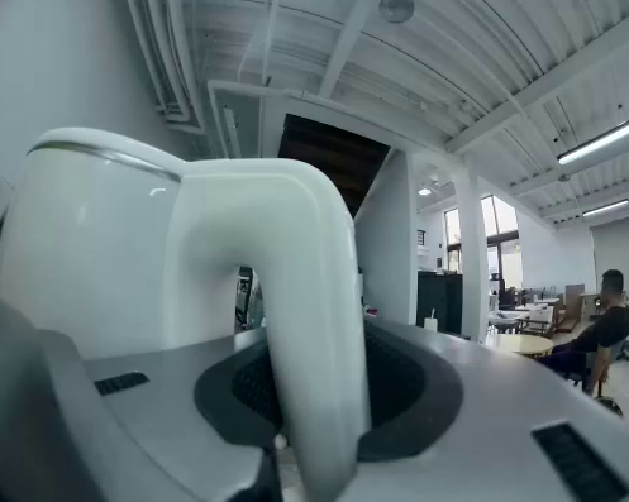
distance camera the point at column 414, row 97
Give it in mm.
About 1437 mm
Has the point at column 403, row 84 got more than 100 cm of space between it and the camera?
Yes
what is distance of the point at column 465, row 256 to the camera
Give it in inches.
About 77.8 in
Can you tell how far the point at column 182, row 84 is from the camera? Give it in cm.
About 124.7 cm
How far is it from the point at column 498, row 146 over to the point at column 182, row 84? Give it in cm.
About 378.2 cm
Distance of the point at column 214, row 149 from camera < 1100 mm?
No
